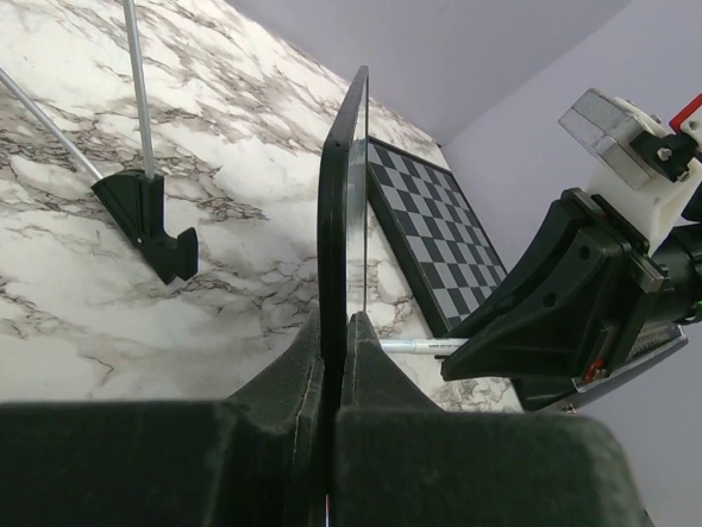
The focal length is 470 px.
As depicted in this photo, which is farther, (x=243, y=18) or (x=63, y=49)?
(x=243, y=18)

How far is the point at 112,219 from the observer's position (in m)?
0.286

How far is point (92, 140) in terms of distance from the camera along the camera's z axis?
0.305 metres

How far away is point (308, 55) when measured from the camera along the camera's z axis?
0.672m

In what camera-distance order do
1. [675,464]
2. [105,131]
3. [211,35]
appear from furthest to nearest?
[675,464]
[211,35]
[105,131]

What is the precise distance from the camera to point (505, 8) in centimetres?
72.9

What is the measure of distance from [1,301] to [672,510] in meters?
0.869

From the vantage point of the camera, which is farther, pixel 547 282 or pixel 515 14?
pixel 515 14

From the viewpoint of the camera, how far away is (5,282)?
0.732 ft

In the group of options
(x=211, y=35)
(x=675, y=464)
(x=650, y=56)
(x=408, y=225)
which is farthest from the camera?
(x=650, y=56)

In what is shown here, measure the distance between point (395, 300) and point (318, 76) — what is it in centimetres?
35.7

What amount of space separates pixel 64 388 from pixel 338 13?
0.599 metres

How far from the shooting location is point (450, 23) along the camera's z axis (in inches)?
28.33

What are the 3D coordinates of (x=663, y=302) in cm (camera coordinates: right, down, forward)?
(17.2, 2.2, 25.0)

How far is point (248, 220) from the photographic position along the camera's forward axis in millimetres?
380

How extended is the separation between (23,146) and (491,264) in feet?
2.039

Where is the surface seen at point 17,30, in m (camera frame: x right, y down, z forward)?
(-0.218, -0.152, 0.307)

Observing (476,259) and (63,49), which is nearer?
(63,49)

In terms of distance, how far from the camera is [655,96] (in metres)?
0.749

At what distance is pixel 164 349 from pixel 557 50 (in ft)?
2.874

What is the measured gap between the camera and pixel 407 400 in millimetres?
79

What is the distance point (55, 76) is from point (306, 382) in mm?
324

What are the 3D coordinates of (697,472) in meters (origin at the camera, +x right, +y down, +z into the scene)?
(0.510, 0.308, 0.665)
